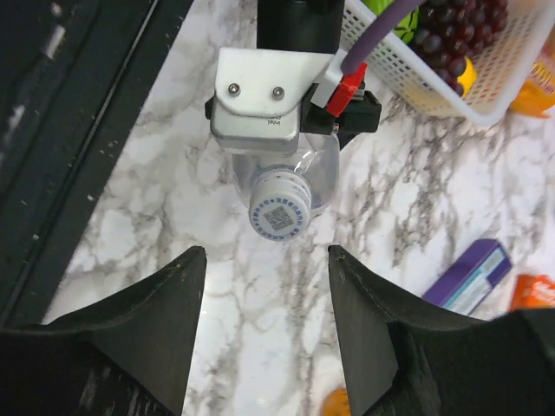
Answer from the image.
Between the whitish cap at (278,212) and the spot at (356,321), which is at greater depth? the whitish cap at (278,212)
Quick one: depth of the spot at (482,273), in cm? ~47.8 centimeters
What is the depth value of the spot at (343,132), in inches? ~8.5 inches
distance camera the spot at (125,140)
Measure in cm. ~37.6 centimeters
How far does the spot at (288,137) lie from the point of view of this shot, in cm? ~15.5 centimeters
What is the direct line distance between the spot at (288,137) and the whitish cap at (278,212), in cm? ~3.5 centimeters
